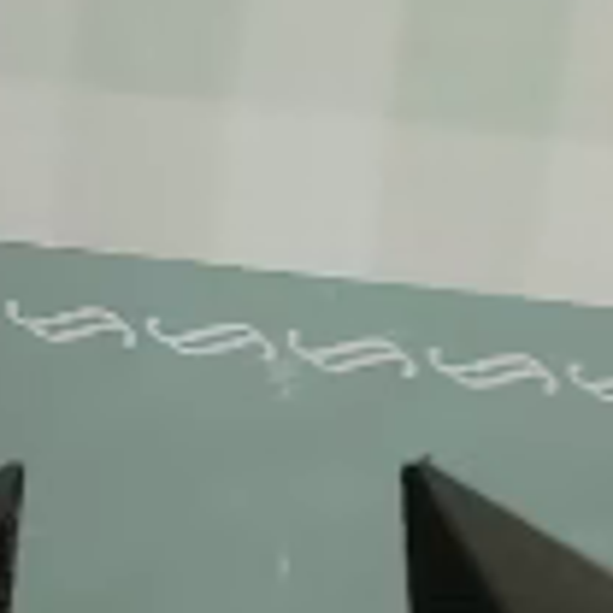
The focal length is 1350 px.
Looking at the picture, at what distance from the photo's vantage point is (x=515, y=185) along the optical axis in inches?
13.32

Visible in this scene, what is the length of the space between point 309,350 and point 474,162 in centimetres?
6.2

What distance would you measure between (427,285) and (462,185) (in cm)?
2.6

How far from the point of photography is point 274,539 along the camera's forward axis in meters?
0.348

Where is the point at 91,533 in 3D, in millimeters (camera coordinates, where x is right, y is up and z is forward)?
(-55, -58, 346)

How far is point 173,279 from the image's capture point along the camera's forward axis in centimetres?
33.7

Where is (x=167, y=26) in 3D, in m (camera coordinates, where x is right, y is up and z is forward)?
(-0.034, 0.069, 0.327)

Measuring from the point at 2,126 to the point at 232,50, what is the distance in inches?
2.36

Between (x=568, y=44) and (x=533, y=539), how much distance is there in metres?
0.193

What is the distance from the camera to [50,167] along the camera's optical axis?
0.331 meters

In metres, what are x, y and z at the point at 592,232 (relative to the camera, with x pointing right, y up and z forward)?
(0.071, 0.018, 0.341)

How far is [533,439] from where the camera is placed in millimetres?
348

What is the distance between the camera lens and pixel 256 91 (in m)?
0.331

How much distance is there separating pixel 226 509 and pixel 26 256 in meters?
0.082

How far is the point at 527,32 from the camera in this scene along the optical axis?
1.089 ft

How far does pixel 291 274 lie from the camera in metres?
0.339

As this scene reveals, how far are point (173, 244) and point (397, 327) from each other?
6.0 centimetres

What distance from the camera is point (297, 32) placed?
329 mm
